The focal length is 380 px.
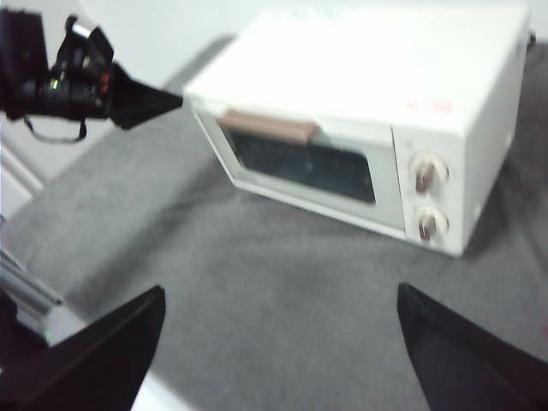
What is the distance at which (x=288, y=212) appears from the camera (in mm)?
594

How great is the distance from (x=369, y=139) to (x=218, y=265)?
0.30 metres

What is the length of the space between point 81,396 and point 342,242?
0.47m

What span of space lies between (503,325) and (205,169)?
0.54 meters

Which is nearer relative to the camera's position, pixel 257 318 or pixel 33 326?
pixel 257 318

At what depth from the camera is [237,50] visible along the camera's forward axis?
54.9 cm

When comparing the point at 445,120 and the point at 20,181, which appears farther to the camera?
the point at 20,181

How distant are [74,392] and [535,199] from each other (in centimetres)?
54.3

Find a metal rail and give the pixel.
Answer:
[26,287]

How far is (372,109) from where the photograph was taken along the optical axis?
372 millimetres

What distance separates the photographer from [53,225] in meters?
0.76

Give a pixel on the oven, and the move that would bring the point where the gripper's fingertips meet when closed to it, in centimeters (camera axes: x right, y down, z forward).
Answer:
[385, 86], offset (10.4, -14.9, 26.7)

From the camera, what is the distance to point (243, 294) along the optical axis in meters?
0.52

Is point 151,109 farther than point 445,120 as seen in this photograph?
Yes

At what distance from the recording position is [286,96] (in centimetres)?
43.4

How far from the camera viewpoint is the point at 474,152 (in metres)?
0.35

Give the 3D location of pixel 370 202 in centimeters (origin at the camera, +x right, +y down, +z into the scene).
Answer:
(10.8, -0.2, 46.7)

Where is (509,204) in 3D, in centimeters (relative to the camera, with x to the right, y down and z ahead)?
(28.9, 0.0, 49.0)

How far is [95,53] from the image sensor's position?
0.44m
